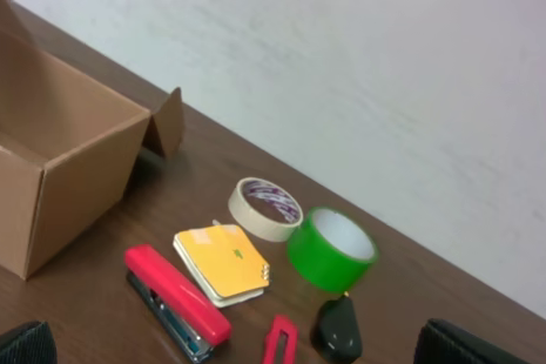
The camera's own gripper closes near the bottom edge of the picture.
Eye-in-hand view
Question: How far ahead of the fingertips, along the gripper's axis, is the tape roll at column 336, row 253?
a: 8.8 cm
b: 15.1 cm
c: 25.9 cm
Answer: c

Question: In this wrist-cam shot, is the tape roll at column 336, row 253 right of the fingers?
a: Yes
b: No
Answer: a

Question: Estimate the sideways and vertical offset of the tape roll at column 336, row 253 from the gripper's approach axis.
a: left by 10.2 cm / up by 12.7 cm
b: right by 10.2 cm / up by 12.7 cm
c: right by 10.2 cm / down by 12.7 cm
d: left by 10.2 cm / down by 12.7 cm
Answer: c

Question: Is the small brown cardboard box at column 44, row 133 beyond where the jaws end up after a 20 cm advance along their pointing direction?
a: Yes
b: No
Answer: a

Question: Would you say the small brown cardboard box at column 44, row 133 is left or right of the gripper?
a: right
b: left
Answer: b

